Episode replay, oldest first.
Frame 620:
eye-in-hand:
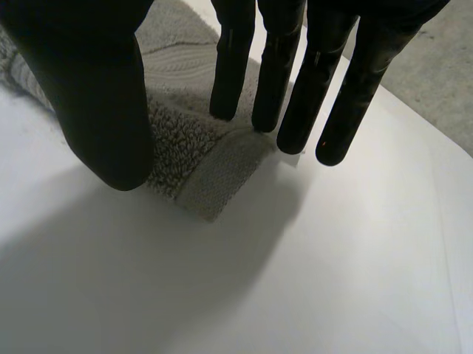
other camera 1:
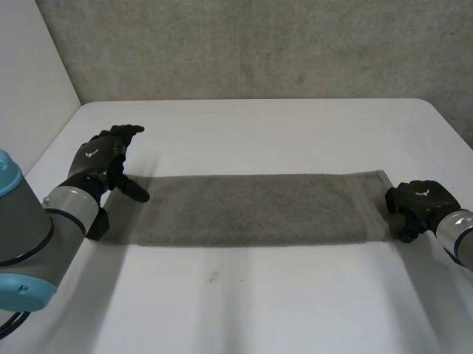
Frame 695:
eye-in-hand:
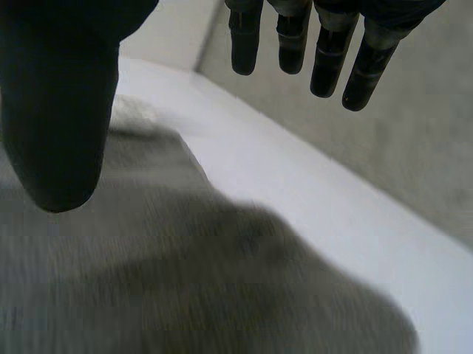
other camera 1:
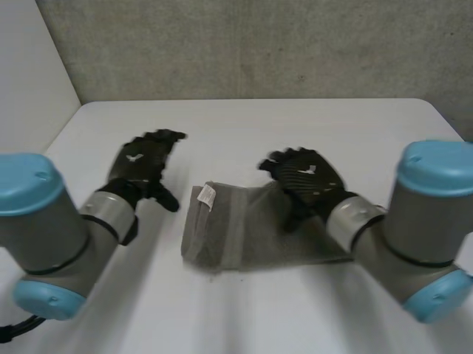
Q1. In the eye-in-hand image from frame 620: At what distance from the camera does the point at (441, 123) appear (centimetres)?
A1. 52.7 centimetres.

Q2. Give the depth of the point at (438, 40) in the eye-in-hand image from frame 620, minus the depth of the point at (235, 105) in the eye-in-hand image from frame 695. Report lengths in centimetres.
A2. -28.6 centimetres.

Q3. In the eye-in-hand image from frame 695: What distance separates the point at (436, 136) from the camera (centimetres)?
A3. 55.3 centimetres.

